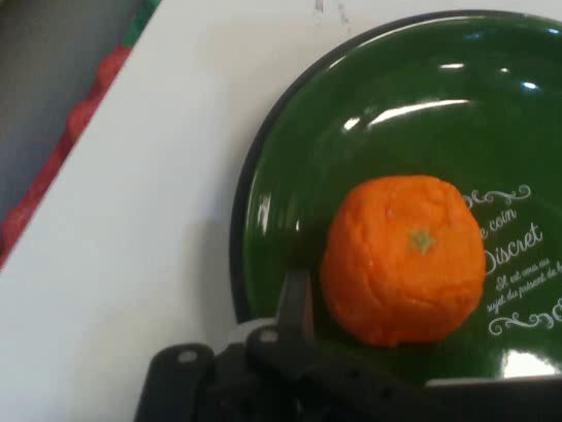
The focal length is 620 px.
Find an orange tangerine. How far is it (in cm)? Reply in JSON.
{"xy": [404, 259], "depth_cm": 21.6}
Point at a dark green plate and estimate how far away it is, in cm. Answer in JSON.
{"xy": [433, 102], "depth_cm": 29.5}
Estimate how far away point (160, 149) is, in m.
0.272
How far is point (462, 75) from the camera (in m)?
0.300
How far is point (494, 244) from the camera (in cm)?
26.8
